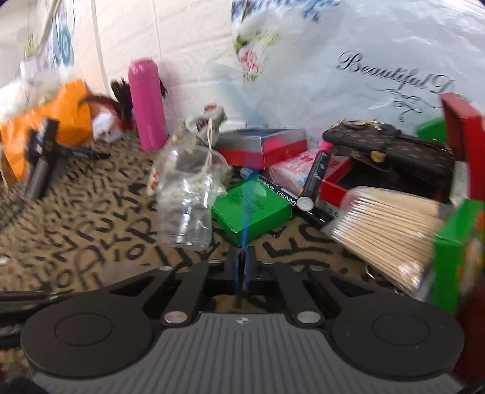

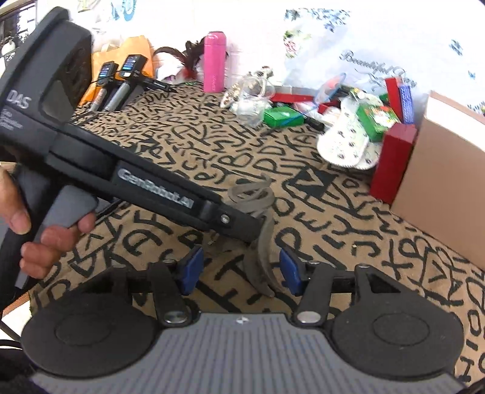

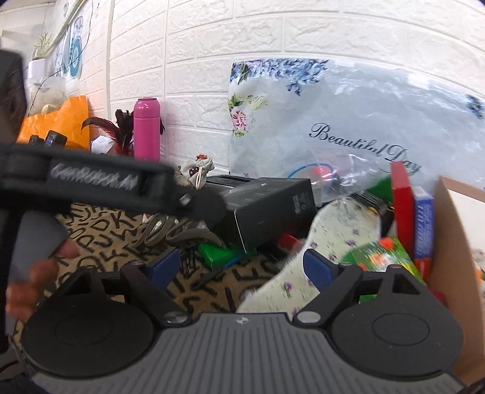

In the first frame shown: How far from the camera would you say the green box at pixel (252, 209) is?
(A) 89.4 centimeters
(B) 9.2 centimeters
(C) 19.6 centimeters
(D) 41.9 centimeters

(C)

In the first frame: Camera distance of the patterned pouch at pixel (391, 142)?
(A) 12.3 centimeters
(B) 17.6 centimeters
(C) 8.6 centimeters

(B)

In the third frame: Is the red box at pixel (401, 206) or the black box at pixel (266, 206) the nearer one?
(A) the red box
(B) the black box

(A)

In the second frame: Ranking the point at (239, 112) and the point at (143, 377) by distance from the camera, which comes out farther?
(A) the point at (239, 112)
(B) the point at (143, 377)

(A)

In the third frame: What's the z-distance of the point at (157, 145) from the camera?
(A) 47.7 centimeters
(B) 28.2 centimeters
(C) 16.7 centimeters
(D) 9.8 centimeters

(A)

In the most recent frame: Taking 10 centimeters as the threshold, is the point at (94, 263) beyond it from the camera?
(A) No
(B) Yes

(B)

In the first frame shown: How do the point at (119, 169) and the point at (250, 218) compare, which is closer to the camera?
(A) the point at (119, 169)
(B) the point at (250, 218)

(B)

